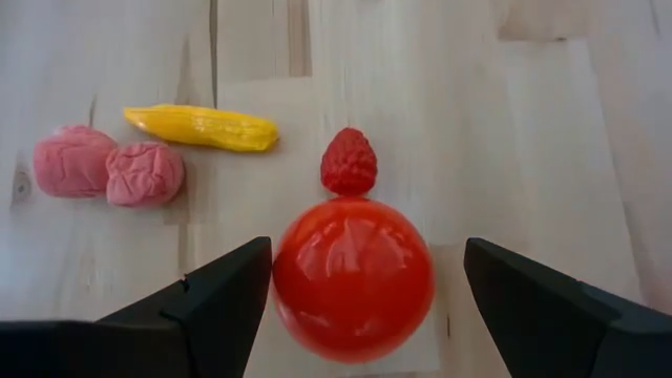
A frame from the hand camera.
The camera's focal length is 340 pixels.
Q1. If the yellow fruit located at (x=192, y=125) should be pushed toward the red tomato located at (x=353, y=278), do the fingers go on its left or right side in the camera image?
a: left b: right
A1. a

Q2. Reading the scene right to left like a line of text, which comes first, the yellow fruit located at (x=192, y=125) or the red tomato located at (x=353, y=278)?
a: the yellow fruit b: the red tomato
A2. b

